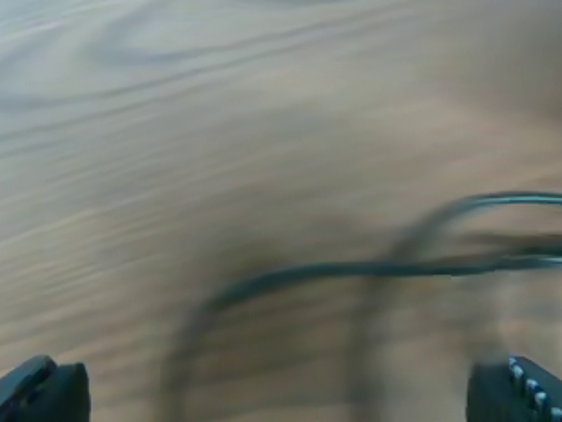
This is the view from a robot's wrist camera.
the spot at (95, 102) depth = 13.4 inches.
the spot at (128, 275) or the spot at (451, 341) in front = The spot at (451, 341).
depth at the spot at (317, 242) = 10.9 inches.
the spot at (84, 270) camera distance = 11.4 inches.
